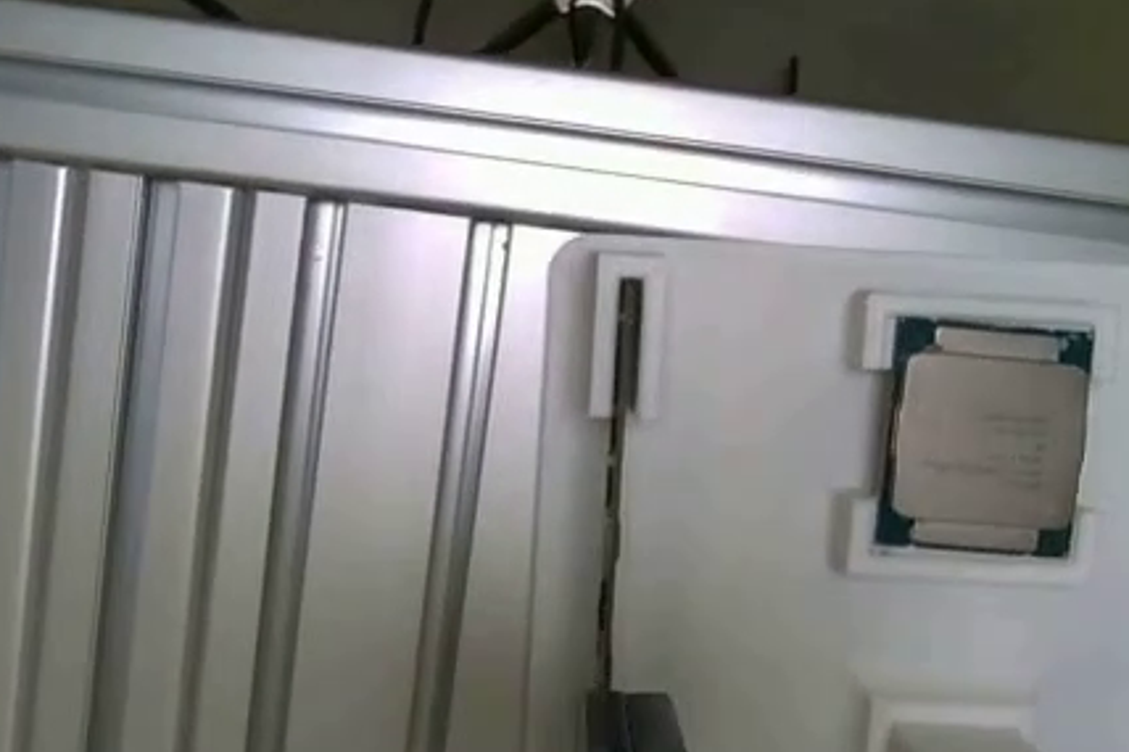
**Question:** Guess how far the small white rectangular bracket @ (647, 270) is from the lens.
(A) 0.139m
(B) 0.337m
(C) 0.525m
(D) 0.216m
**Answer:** (D) 0.216m

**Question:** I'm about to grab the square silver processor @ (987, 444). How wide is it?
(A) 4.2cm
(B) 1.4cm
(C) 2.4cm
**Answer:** (A) 4.2cm

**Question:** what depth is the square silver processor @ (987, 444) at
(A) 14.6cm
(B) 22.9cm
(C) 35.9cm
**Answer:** (B) 22.9cm

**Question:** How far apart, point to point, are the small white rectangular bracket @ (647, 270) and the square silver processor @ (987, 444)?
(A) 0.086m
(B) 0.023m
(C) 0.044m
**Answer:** (A) 0.086m

